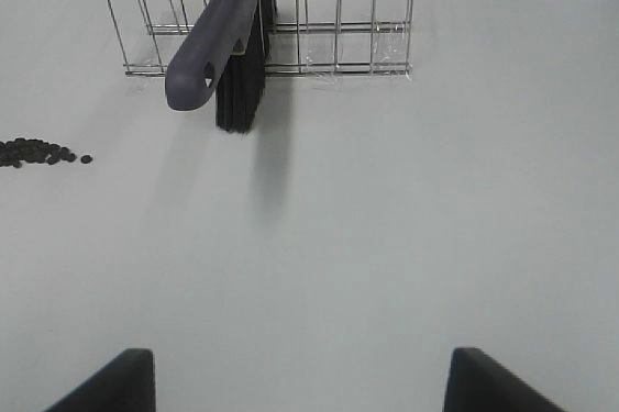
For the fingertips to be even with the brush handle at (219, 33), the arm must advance 30.8 centimetres.
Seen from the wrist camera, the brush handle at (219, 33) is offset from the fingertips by 4.9 centimetres left.
